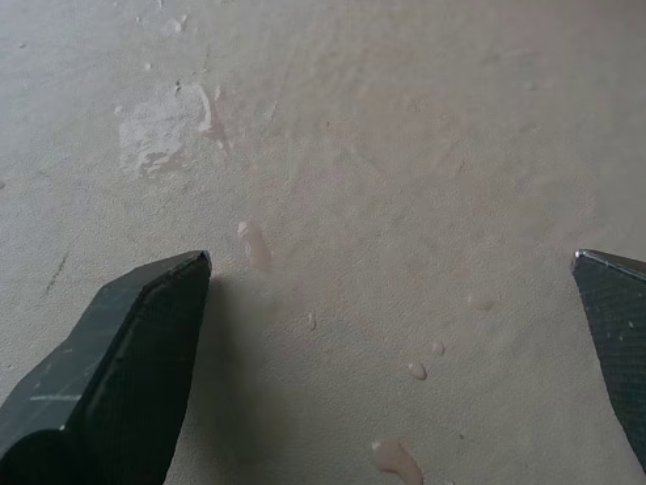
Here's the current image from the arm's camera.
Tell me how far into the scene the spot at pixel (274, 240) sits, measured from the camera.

about 4.4 inches

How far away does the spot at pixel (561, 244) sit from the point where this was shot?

about 4.3 inches

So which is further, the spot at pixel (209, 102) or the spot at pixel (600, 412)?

the spot at pixel (209, 102)

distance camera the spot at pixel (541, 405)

about 3.7 inches

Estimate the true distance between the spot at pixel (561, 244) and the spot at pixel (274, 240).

about 2.4 inches

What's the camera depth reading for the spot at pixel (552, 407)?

about 3.7 inches

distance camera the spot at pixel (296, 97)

about 5.3 inches

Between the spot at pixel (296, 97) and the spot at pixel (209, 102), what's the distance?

about 0.9 inches

